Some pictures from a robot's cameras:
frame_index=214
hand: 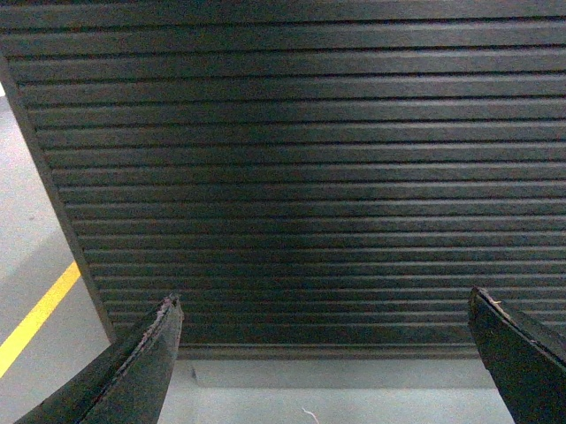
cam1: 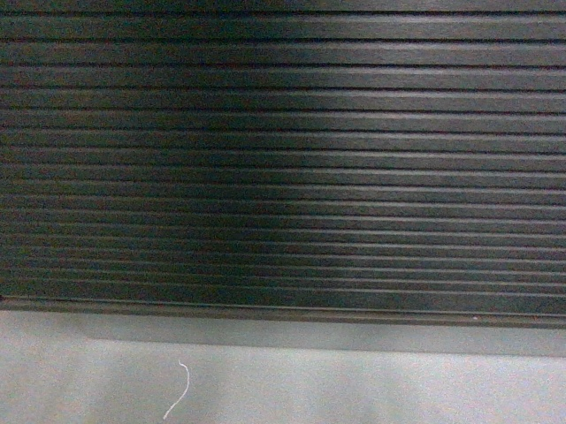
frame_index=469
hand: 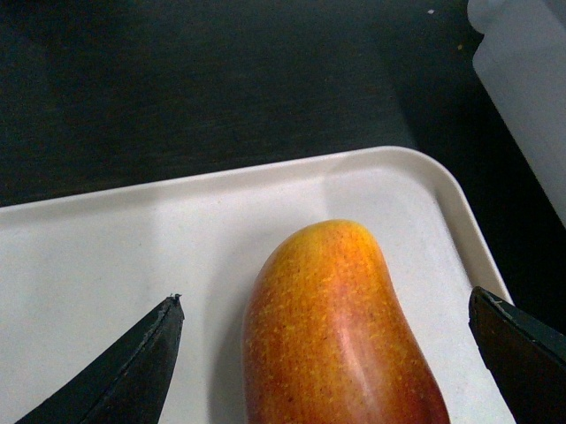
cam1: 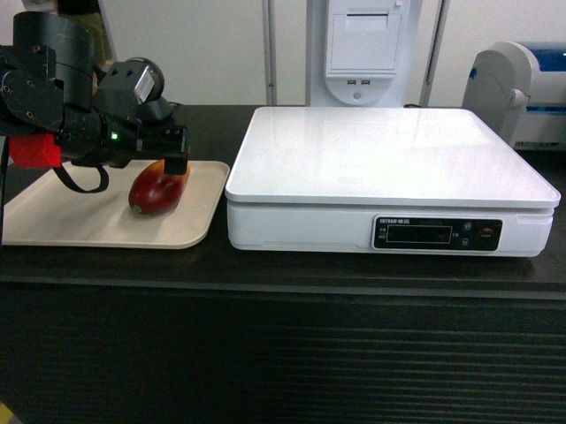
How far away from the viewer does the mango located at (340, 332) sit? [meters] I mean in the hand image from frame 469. Approximately 0.100 m.
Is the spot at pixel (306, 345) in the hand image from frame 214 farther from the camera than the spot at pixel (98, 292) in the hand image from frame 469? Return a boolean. True
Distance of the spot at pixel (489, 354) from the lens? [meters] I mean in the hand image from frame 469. Approximately 0.091 m.
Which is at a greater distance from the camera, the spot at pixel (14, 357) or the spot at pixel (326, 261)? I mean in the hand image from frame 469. The spot at pixel (14, 357).
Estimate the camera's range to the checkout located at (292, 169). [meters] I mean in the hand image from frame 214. Approximately 0.382 m.
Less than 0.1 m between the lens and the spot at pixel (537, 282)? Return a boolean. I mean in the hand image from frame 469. False
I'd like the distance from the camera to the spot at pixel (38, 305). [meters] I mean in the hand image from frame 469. Approximately 0.162 m.
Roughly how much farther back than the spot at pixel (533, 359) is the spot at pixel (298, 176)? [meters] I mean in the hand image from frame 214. Approximately 0.312 m.
